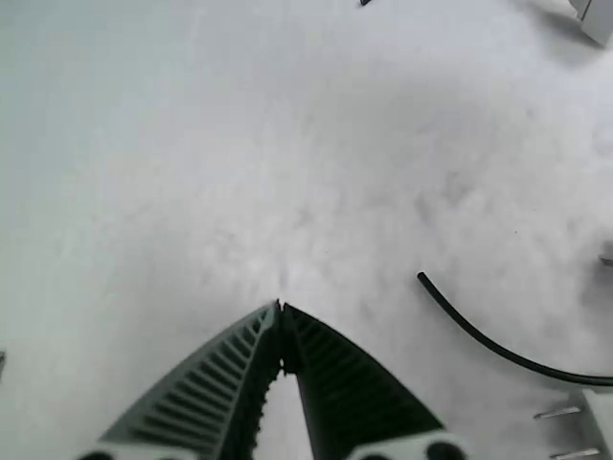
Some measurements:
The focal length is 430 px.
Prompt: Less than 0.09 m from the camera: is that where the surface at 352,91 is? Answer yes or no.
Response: No.

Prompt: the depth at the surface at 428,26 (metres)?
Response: The depth is 0.210 m.

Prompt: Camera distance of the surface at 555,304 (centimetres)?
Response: 15.2 cm.

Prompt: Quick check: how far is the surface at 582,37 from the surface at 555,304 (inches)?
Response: That's roughly 4.8 in.

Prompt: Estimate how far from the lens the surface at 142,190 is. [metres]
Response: Roughly 0.208 m.

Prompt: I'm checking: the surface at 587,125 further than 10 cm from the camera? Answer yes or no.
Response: Yes.

